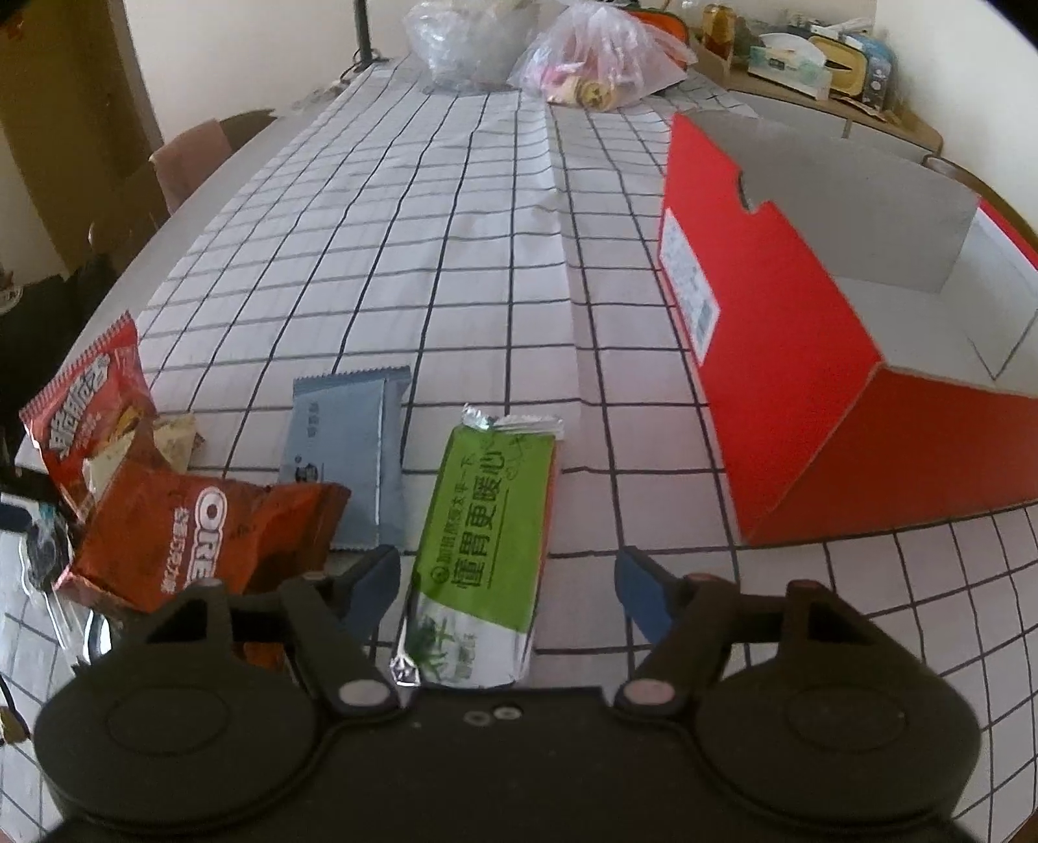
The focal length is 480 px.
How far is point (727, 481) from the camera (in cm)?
19.8
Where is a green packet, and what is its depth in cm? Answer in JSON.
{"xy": [487, 538], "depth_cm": 16.8}
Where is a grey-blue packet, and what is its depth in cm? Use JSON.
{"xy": [343, 454], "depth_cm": 19.6}
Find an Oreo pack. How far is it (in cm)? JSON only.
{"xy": [194, 538], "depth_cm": 12.9}
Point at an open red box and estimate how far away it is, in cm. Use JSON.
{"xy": [810, 415], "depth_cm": 12.7}
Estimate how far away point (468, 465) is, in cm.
18.7
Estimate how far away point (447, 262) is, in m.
0.302
